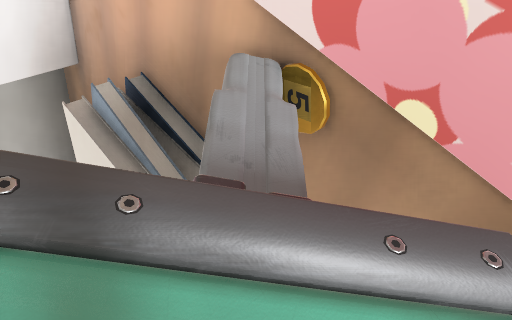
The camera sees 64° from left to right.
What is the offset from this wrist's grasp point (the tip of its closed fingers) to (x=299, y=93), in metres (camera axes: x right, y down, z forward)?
(0.018, 0.007, -0.008)

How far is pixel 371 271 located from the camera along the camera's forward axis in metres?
0.072

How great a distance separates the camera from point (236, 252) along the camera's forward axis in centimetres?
6.9

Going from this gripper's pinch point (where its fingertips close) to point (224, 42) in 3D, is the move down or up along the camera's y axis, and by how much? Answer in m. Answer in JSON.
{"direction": "up", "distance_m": 0.020}

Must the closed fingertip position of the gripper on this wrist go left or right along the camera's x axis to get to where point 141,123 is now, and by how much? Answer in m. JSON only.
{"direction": "left", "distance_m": 0.061}

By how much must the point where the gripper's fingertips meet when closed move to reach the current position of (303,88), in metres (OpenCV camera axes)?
(0.020, 0.006, -0.011)

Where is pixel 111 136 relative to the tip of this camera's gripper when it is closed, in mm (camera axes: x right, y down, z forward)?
(-79, 19, 68)

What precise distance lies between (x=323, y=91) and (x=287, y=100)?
19mm

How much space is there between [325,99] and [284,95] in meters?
0.021

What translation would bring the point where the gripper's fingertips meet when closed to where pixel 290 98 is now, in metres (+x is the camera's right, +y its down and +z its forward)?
(0.015, 0.009, -0.003)

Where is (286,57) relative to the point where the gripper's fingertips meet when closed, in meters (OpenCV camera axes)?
(0.014, -0.007, -0.006)

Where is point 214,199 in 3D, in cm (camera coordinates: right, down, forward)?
(-0.8, 0.7, 7.7)

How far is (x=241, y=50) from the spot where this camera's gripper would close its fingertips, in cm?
2.0

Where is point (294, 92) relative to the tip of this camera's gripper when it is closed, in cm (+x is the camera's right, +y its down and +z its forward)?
(1.7, 0.7, -0.6)

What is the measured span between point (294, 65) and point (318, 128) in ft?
0.082

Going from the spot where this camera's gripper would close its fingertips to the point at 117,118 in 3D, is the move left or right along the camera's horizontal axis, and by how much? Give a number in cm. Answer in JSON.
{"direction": "left", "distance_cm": 7.3}

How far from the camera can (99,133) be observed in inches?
9.06

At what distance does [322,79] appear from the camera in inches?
5.76

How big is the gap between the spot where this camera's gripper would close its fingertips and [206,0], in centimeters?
4.6

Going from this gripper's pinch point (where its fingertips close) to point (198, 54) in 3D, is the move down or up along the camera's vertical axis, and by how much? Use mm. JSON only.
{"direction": "up", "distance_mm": 20}
